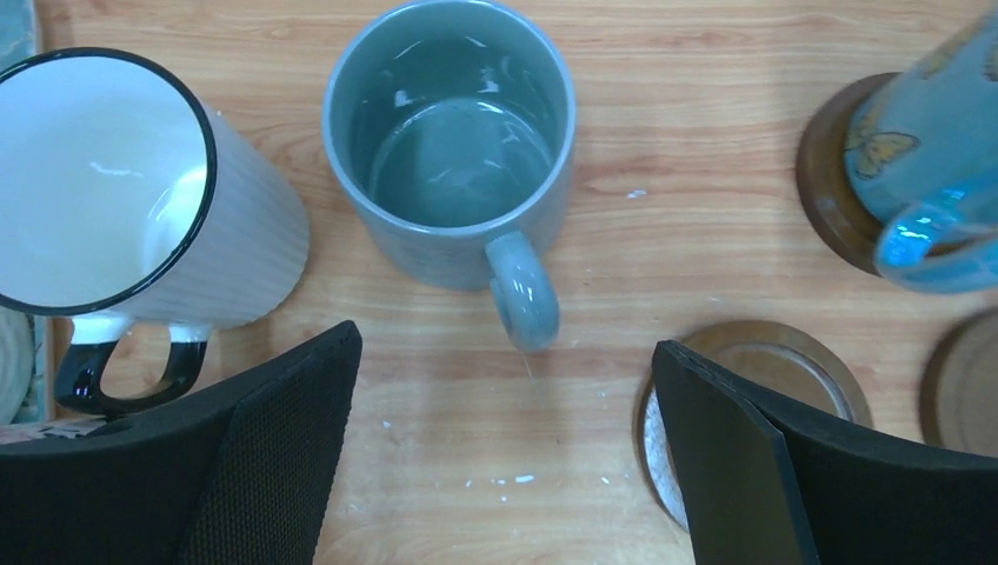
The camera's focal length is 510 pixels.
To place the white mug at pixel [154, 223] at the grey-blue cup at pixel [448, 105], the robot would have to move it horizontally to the right in the image.
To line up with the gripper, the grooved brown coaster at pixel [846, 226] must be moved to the left in this image.
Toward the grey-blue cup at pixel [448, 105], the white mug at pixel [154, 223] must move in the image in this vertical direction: up.
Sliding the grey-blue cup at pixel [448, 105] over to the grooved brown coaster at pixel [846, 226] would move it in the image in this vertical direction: down.
